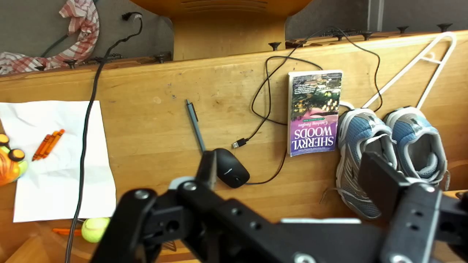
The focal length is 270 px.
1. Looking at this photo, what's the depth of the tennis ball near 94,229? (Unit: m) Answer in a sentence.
The estimated depth of the tennis ball near 94,229 from the camera is 0.598 metres.
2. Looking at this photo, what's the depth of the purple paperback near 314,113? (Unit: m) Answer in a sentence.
The estimated depth of the purple paperback near 314,113 from the camera is 0.534 metres.
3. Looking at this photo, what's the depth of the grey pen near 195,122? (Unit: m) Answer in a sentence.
The estimated depth of the grey pen near 195,122 from the camera is 0.562 metres.
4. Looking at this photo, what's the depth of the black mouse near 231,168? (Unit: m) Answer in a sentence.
The estimated depth of the black mouse near 231,168 from the camera is 0.583 metres.
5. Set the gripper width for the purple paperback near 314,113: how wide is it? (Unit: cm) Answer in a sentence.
The breadth of the purple paperback near 314,113 is about 10.2 centimetres.
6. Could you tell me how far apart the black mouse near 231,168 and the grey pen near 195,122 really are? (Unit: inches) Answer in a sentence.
The vector from the black mouse near 231,168 to the grey pen near 195,122 has a length of 5.0 inches.
